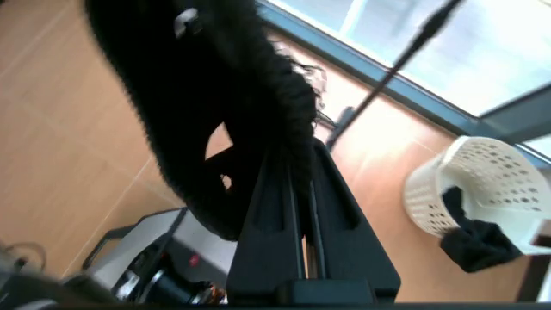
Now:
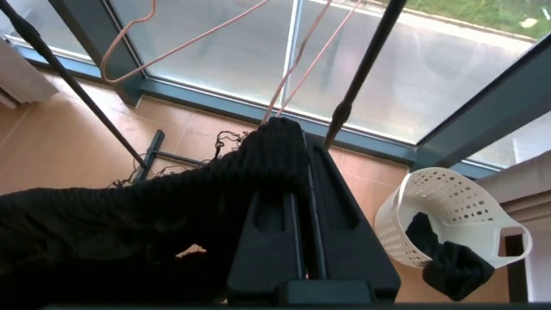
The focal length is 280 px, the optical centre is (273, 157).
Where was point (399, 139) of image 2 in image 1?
[461, 108]
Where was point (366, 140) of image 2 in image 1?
[424, 99]
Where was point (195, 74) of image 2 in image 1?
out of view
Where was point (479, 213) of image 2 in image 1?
[524, 200]
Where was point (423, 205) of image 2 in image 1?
[462, 180]
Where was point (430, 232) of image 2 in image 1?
[459, 208]
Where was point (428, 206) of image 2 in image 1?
[467, 182]
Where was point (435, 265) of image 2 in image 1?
[459, 234]
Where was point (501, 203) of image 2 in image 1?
out of view
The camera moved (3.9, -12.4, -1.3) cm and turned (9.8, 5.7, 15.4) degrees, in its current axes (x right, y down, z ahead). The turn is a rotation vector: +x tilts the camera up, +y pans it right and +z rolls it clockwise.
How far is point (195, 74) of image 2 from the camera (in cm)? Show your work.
In image 1: out of view, so can't triangulate
Depth by eye ≈ 140.1 cm
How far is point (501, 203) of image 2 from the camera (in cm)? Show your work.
In image 1: out of view, so can't triangulate
Depth by eye ≈ 103.2 cm
